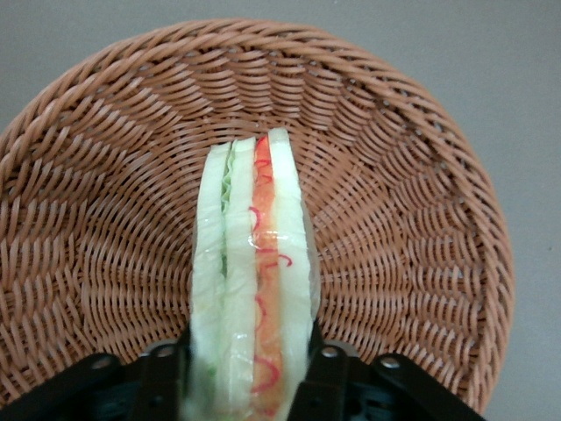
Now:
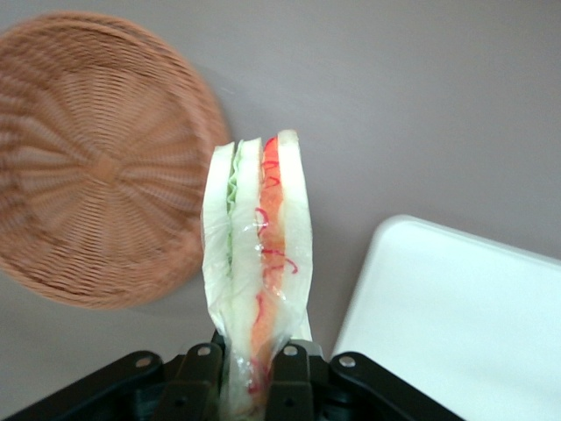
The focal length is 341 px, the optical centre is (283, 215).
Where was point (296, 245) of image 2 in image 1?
moved
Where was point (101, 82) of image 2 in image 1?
[298, 151]
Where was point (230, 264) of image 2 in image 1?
moved
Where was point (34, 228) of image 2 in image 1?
[79, 340]
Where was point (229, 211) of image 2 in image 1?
moved
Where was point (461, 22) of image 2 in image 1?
out of view
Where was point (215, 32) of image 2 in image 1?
[489, 142]
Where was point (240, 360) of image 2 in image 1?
moved
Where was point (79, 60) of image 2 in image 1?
[282, 107]
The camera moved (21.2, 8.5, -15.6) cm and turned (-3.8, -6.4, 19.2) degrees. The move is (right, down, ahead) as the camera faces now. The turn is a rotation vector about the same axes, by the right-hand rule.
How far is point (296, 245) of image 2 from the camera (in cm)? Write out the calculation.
Same point in image 1: it moved, so can't triangulate
Depth by eye: about 13.9 cm
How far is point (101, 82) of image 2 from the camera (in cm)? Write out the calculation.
Same point in image 1: (298, 151)
Lens distortion: small
Corrected for the turn = (298, 151) rotated by (3.8, 6.4, -19.2) degrees = (310, 119)
Disparity in x = 310 - 101 = 209 px
Pixels from centre = 310 - 283 = 27 px
Depth = (focal length * move right - pixels from centre * move ahead) / disparity = (341 * 21.2 - 27 * (-15.6)) / 209 = (7229.2 - (-421.2)) / 209 = 7650.4 / 209 = 36.6 cm
